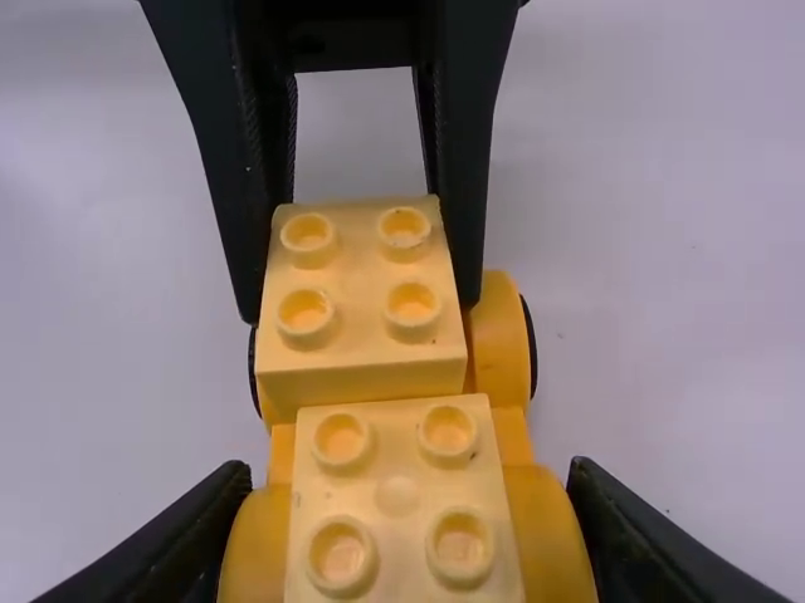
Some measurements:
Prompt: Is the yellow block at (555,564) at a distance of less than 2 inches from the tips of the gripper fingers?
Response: yes

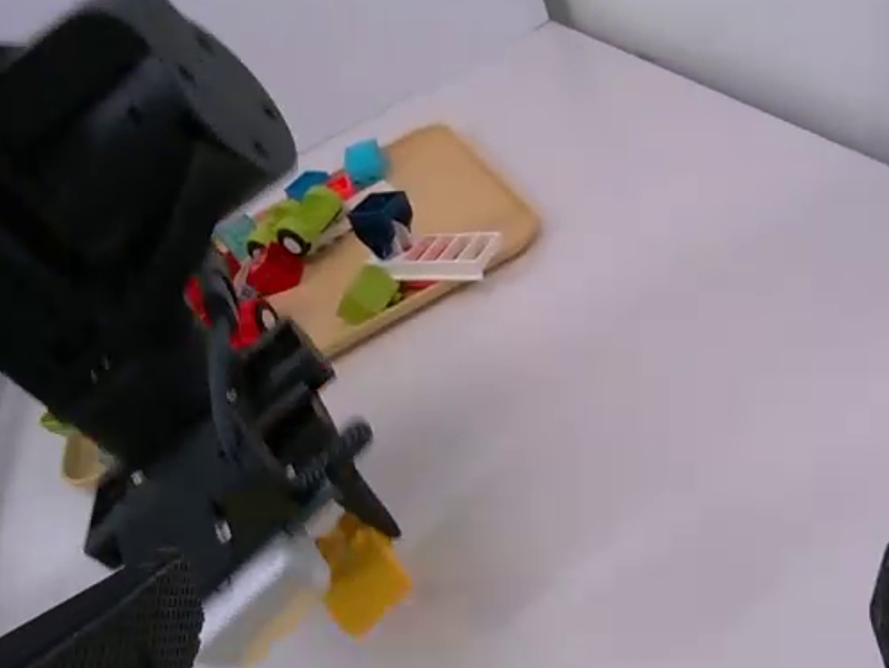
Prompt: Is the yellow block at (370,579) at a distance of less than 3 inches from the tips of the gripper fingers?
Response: no

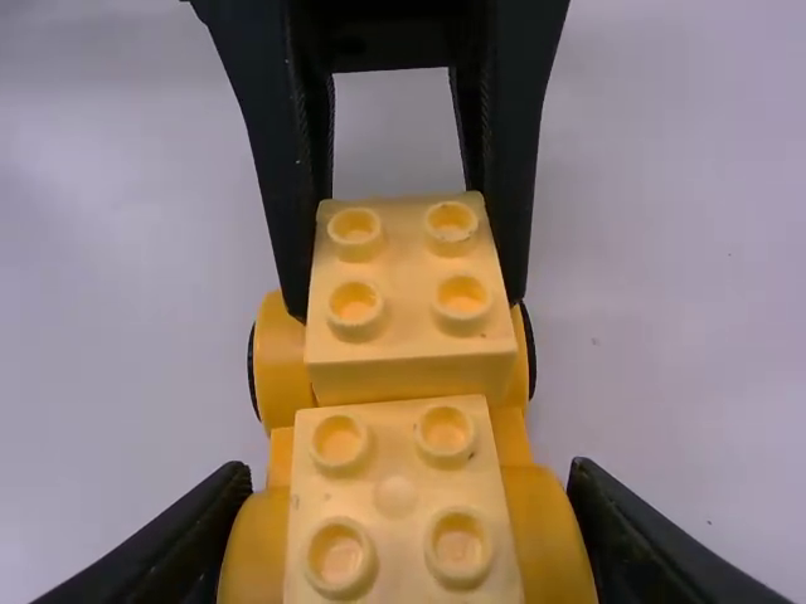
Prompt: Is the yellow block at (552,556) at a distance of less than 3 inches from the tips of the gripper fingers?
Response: yes

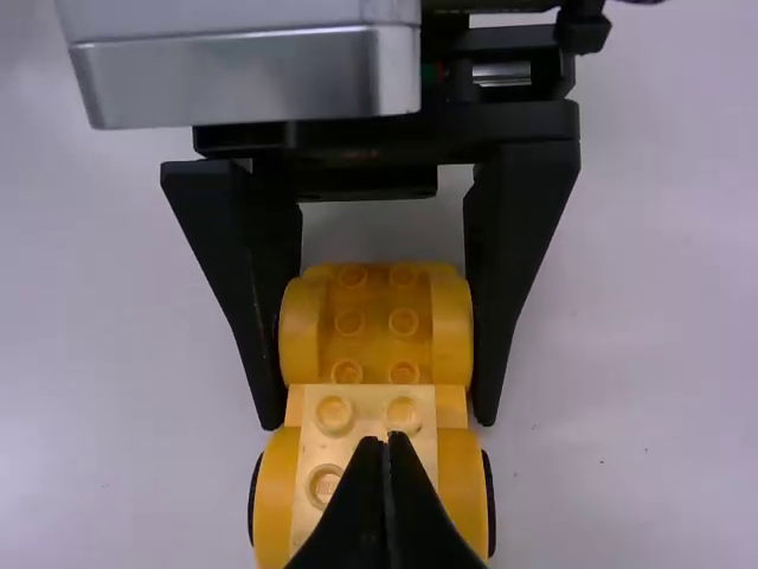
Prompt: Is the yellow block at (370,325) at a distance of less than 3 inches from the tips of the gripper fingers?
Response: yes

